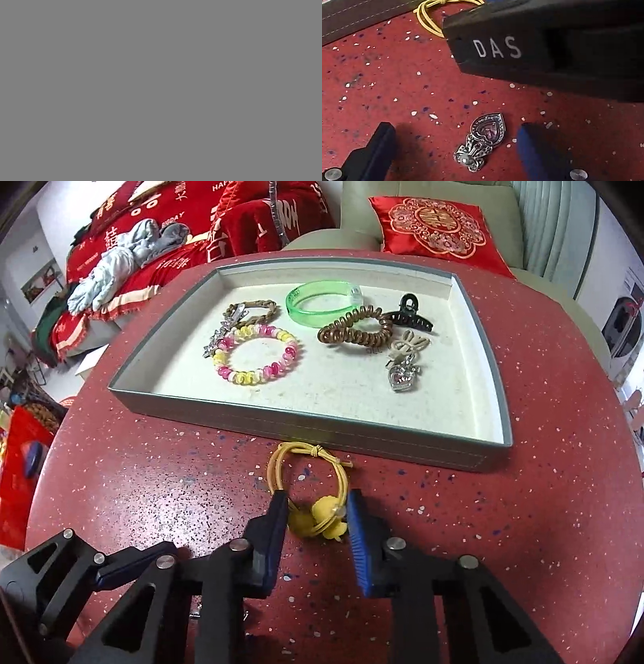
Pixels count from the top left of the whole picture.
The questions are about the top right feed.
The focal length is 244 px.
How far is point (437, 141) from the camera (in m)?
0.12
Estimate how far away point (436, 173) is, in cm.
11.4
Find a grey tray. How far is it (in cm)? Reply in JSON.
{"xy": [374, 14], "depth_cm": 16.5}
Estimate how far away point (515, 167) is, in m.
0.12
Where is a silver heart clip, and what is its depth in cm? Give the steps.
Pixel: (482, 142)
Endpoints: (469, 130), (493, 148)
Size in pixels = √((493 − 469)² + (148 − 130)²) = 30 px
Real size ≈ 1.6 cm
Depth = focal length × real size / size in pixels = 244 × 1.6 / 30 = 13.0 cm
